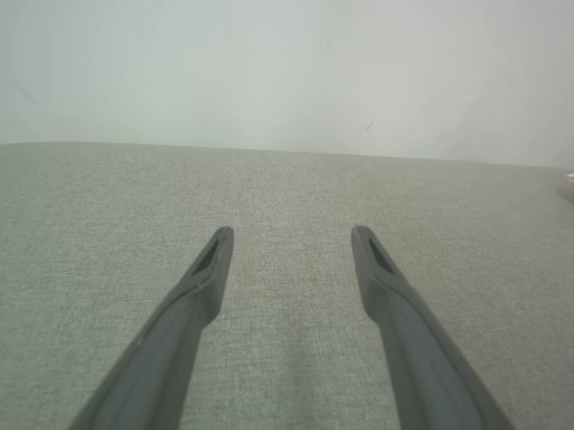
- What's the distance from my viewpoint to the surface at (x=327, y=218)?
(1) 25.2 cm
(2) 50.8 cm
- 1
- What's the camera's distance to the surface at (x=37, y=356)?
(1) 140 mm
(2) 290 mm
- 1
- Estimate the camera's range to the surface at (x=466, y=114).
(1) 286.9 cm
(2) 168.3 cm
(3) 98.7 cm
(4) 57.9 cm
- 4
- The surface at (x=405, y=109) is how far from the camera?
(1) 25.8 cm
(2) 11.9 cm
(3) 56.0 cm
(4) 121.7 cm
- 3
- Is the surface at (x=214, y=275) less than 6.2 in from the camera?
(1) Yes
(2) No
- 1
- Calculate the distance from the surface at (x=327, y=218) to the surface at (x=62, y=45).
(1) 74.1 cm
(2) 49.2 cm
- 2
